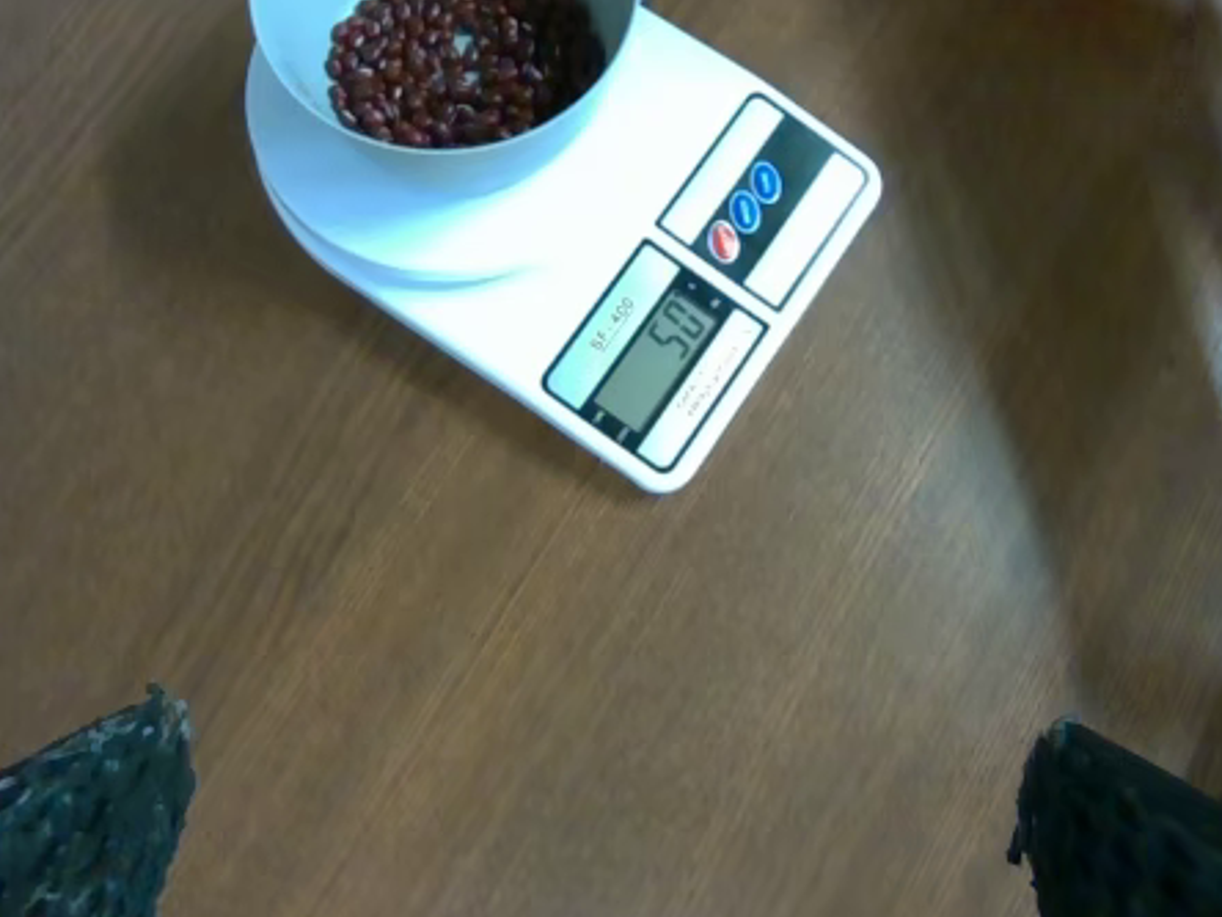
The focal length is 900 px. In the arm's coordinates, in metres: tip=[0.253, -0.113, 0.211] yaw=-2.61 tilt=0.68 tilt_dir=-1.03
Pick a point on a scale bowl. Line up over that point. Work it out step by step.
Scale bowl: pixel (298, 6)
Spot straight below the gripper: (625, 689)
Gap right in the picture ~ -0.107 m
Gap up in the picture ~ 0.218 m
Picture right, in the arm's axes = (cos(yaw), sin(yaw)) = (cos(-2.61), sin(-2.61)) = (-0.862, -0.507)
Picture up, in the arm's axes = (-sin(yaw), cos(yaw)) = (0.507, -0.862)
Move = gap right * picture right + gap up * picture up = -0.107 * (-0.862, -0.507) + 0.218 * (0.507, -0.862) = (0.203, -0.134) m
Goal = tip + move = (0.253, -0.113) + (0.203, -0.134) = (0.456, -0.247) m
Distance to move = sqrt(0.203**2 + (-0.134)**2) = 0.243 m
Lined up to begin with (within 0.02 m)? 0.243 >= 0.02, so no
